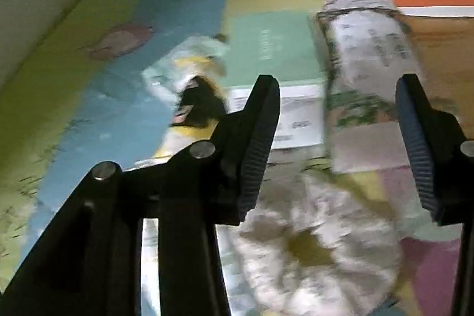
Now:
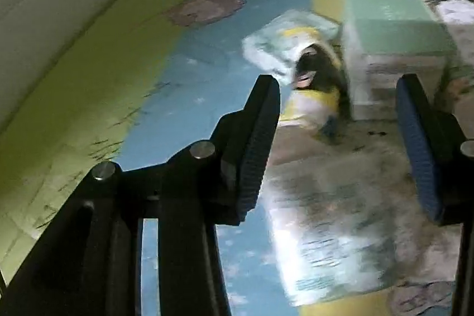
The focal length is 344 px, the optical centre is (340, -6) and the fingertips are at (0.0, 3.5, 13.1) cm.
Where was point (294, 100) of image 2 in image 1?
[168, 137]
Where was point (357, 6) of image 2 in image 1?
[238, 33]
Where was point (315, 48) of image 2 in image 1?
[197, 80]
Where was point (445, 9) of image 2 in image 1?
[341, 24]
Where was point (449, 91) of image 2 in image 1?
[330, 122]
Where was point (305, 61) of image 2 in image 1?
[187, 94]
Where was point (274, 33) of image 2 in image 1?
[169, 64]
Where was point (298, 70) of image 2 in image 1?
[180, 104]
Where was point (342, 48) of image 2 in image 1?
[226, 78]
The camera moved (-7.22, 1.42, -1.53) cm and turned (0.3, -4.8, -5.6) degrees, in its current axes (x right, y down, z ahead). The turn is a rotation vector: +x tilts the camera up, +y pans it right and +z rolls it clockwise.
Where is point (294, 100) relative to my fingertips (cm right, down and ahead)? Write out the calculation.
In image 1: (168, 137)
Lens distortion: too large to triangulate
Depth ≈ 20.8 cm
Right of the camera ≈ -2.9 cm
Down from the camera ≈ 6.6 cm
From the fingertips = (right, down, depth) - fingertips = (-2.9, 6.6, 20.8) - (0.0, 3.5, 13.1) = (-2.9, 3.1, 7.7) cm
Is that point where the fingertips would close? no
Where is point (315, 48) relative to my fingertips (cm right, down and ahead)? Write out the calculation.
In image 1: (197, 80)
Lens distortion: too large to triangulate
Depth ≈ 25.6 cm
Right of the camera = (x - centre x) · depth / focal length = (315 - 340) · 25.6 / 344 = -1.9 cm
Down from the camera = (y - centre y) · depth / focal length = (48 - (-6)) · 25.6 / 344 = 4.0 cm
From the fingertips = (right, down, depth) - fingertips = (-1.9, 4.0, 25.6) - (0.0, 3.5, 13.1) = (-1.9, 0.5, 12.5) cm
Is that point where the fingertips would close? no
